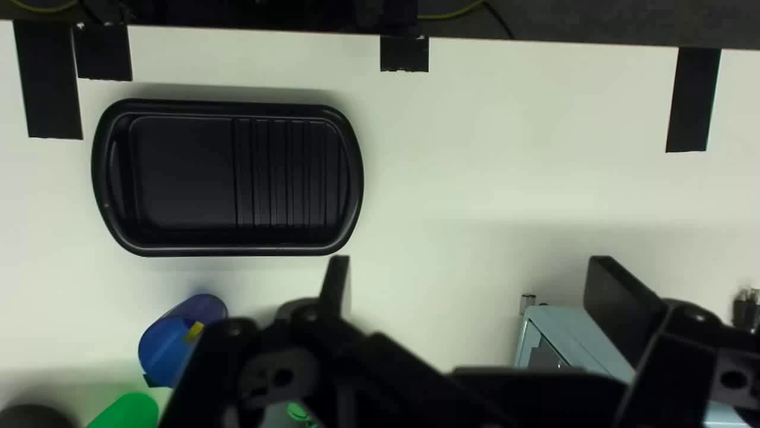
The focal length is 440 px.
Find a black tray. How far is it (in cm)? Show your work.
Pixel: (228, 179)
Edge pixels: (92, 177), (363, 177)
Span in pixels = 363 − 92 = 271 px
Actual span ≈ 26.5 cm
Depth = focal length × actual span ÷ span in pixels = 440 × 26.5 ÷ 271 = 43.0 cm
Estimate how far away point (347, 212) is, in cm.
47.2
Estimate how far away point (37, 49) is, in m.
0.414
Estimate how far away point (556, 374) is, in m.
0.095
